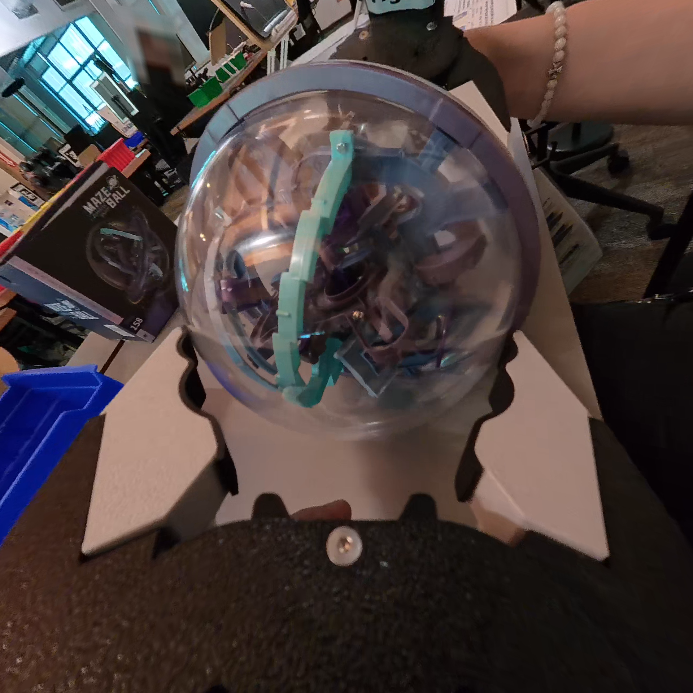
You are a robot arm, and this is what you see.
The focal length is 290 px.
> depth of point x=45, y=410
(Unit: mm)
327mm
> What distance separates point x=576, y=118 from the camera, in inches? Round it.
9in
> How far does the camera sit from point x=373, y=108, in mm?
91mm
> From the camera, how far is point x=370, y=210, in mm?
94mm
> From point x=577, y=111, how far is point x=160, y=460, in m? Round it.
0.33m
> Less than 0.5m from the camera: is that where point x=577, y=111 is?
yes
